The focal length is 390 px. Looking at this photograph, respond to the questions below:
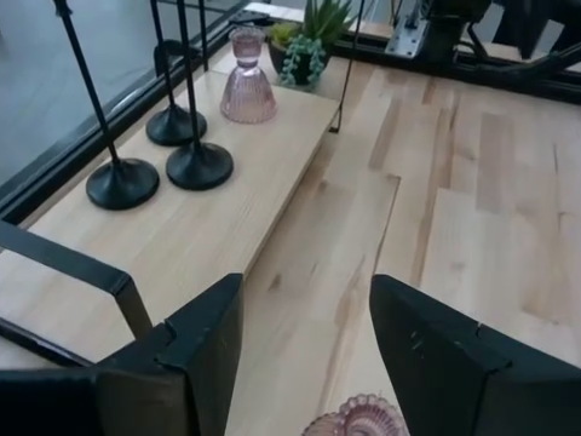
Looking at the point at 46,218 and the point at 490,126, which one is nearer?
the point at 46,218

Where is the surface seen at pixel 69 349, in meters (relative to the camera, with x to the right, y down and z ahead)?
(-0.160, 0.095, 0.273)

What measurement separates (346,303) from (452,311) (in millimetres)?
304

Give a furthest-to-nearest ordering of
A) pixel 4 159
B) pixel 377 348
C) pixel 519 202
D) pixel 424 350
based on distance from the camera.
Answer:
1. pixel 4 159
2. pixel 519 202
3. pixel 377 348
4. pixel 424 350

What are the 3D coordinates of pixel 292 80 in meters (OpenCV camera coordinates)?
(0.002, -0.206, 0.593)

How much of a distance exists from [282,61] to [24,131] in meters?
1.79

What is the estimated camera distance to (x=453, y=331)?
73 millimetres

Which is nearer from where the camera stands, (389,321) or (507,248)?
(389,321)

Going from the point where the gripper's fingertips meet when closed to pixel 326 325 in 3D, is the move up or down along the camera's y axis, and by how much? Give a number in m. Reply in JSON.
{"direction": "down", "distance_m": 0.077}

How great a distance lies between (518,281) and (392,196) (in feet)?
0.54

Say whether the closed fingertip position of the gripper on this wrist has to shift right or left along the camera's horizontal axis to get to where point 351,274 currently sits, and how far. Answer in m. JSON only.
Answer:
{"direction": "right", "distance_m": 0.057}

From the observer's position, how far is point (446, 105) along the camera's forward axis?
26.25 inches

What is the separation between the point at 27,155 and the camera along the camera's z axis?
171.3 centimetres

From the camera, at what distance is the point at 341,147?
562 millimetres

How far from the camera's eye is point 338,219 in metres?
0.46

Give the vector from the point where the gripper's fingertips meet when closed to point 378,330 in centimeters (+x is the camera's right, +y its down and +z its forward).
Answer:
(1.8, 0.8, -0.8)

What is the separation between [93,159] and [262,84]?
0.758ft

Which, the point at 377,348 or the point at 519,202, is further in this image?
the point at 519,202

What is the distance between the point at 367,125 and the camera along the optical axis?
608mm

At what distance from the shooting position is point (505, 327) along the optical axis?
0.38m

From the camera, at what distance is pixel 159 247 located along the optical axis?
34.5 centimetres

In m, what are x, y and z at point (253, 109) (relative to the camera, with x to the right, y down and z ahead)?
(-0.045, -0.131, 0.476)

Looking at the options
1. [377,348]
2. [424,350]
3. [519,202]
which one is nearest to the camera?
[424,350]

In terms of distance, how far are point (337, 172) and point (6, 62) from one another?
2647mm

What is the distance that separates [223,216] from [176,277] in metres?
0.08

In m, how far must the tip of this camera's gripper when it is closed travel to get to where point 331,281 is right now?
0.29

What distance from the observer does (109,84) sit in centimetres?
214.2
